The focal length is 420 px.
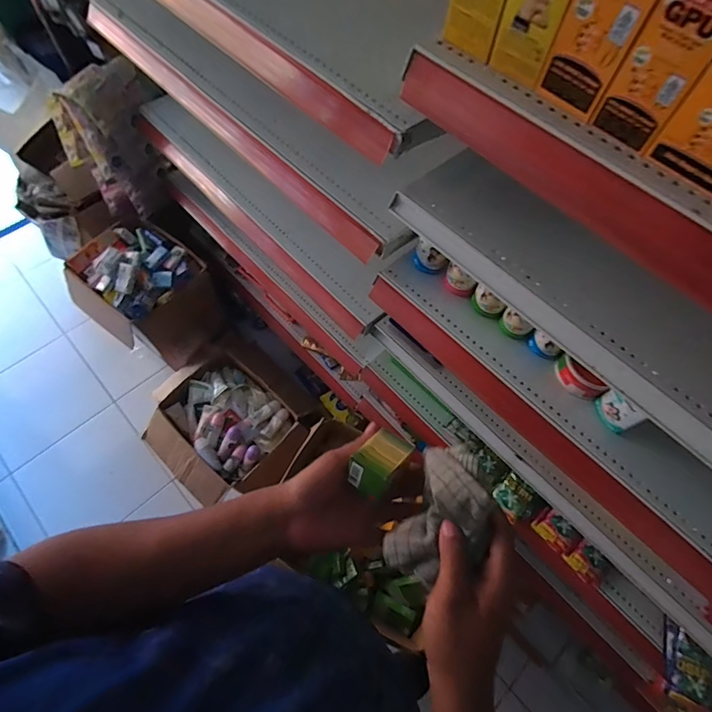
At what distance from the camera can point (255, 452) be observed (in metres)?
1.231

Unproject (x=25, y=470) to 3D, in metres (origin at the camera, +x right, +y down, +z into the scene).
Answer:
(-1.155, 0.399, 1.479)

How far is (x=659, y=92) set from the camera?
0.294 metres

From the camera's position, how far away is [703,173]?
303 millimetres

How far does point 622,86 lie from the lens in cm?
30.8

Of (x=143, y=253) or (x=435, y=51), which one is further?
(x=143, y=253)

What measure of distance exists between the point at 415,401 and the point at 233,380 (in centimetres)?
66.4

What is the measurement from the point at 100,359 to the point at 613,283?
1760 mm

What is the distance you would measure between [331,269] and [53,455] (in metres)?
1.317

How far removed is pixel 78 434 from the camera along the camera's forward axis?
154.0cm

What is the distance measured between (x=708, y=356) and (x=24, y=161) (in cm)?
183.4

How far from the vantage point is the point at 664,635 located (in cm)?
74.6

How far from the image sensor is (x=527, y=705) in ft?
4.018

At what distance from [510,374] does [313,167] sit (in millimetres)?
457

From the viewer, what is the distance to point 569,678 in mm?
1197

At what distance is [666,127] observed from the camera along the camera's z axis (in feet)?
0.996

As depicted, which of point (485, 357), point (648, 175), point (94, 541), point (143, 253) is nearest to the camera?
point (648, 175)

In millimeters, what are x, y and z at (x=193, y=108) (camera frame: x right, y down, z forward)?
(-313, -478, 817)

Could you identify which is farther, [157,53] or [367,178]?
[157,53]

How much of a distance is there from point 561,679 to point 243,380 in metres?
1.277

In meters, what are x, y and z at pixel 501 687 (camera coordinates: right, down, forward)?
(0.428, 0.973, 1.244)

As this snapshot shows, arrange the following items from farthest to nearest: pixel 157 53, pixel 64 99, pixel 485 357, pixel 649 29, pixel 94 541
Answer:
1. pixel 64 99
2. pixel 157 53
3. pixel 485 357
4. pixel 94 541
5. pixel 649 29

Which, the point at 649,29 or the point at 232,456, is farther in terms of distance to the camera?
the point at 232,456
